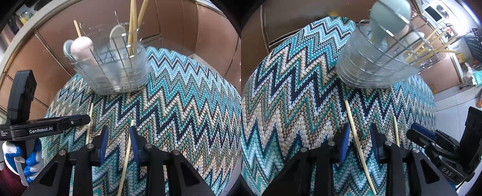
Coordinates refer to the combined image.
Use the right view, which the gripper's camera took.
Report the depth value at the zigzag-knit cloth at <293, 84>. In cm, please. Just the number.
11.2
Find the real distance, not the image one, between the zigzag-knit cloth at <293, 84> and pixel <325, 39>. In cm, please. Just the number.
12.7
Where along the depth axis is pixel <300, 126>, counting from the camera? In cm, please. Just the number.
10.4
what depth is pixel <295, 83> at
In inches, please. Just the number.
4.5
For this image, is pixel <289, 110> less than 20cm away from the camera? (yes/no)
yes
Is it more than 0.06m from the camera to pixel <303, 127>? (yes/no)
yes
